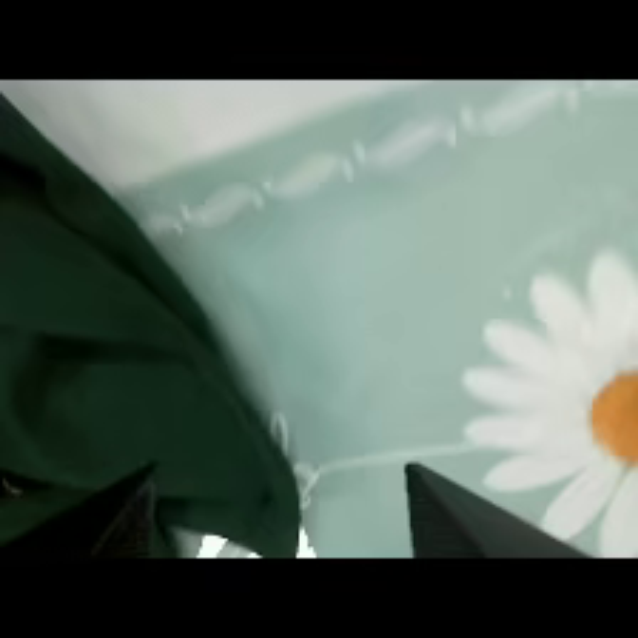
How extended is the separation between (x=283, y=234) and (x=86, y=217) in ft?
0.26

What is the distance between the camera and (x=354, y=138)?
221mm

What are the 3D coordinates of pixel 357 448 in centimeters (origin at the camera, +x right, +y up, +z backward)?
(3.3, -3.8, -26.4)

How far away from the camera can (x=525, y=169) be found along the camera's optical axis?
0.20 meters

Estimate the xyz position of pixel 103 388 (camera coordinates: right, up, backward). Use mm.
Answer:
(-72, -14, -272)

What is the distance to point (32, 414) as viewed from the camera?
0.28m

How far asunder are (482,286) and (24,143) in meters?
0.18

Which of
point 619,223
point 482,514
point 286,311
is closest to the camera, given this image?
point 482,514

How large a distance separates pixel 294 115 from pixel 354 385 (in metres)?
0.10

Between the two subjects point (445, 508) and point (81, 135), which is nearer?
point (445, 508)

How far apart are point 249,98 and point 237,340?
92mm

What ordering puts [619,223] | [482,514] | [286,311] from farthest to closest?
1. [286,311]
2. [619,223]
3. [482,514]

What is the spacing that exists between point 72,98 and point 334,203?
0.11 metres

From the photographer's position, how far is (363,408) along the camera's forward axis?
0.26m

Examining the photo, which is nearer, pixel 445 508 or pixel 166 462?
pixel 445 508

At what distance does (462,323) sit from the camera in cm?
22.9

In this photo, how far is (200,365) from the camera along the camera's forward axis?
0.862 ft

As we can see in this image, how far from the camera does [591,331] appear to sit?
21.4 cm

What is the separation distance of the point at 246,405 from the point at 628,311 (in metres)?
0.15

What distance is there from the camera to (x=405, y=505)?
0.870 ft

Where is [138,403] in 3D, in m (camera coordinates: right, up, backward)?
(-0.058, -0.020, -0.271)

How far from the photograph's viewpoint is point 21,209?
0.848 ft

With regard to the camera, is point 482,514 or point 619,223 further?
point 619,223
